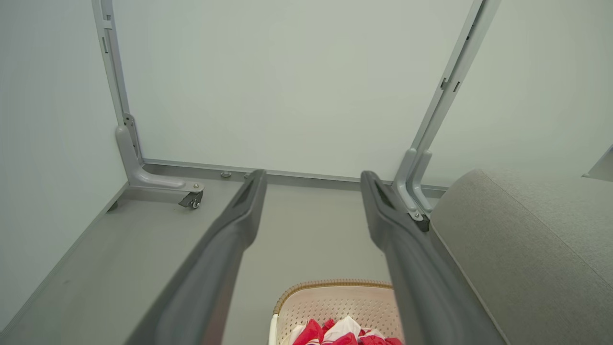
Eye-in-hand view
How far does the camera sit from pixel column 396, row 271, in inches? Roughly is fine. 3 inches
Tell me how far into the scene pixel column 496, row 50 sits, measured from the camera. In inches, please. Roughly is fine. 27 inches
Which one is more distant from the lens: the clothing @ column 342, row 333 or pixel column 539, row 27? pixel column 539, row 27
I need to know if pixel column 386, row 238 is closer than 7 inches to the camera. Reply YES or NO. YES
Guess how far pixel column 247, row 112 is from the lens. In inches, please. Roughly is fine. 29 inches
